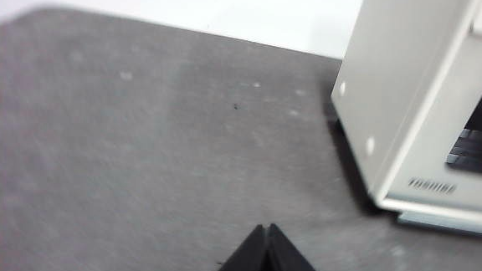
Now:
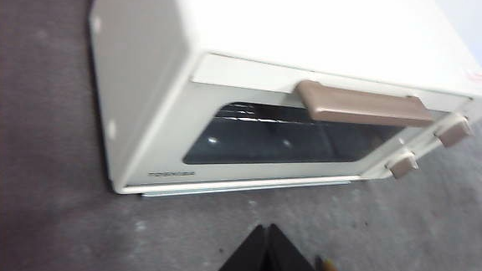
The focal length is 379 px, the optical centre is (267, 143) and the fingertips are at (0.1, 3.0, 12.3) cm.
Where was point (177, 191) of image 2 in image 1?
[435, 218]
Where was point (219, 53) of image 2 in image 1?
out of view
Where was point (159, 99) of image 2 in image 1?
[437, 65]
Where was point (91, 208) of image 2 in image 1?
[350, 225]
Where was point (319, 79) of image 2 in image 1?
out of view
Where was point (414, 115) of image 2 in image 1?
out of view
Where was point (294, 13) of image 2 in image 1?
out of view
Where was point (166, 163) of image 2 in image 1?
[430, 165]
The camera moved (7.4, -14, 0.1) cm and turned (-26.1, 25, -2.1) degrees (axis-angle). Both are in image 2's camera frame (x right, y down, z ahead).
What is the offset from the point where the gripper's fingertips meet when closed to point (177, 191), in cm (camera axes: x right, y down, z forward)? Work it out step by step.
In image 1: (435, 218)
Lens distortion: small
Corrected for the turn = (435, 218) rotated by (26.1, -25, 2.1) degrees = (259, 43)
Disparity in y = 43 - 191 = -148 px
Pixels from centre = 43 - 143 = -100 px
Depth = (focal length * move down - pixels from centre * move ahead) / disparity = (379 * (-14) - (-100) * 0.1) / (-148) = (-5306 - (-10)) / (-148) = -5296 / (-148) = 35.8 cm
Right of the camera = (x - centre x) * depth / focal length = (177 - 267) * 35.8 / 379 = -8.5 cm
Down from the camera = (y - centre y) * depth / focal length = (191 - 143) * 35.8 / 379 = 4.5 cm
From the fingertips = (right, down, depth) - fingertips = (-8.5, 4.5, 35.8) - (0.1, 3.0, 12.3) = (-8.6, 1.5, 23.5) cm
If I closed now, would that point be between the fingertips? no
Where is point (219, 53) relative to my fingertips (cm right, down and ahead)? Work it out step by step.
In image 1: out of view, so can't triangulate
Depth ≈ 20.7 cm
Right of the camera = (x - centre x) * depth / focal length = (219 - 267) * 20.7 / 379 = -2.6 cm
Down from the camera = (y - centre y) * depth / focal length = (53 - 143) * 20.7 / 379 = -4.9 cm
From the fingertips = (right, down, depth) - fingertips = (-2.6, -4.9, 20.7) - (0.1, 3.0, 12.3) = (-2.7, -7.9, 8.4) cm
If I closed now, would that point be between the fingertips? no
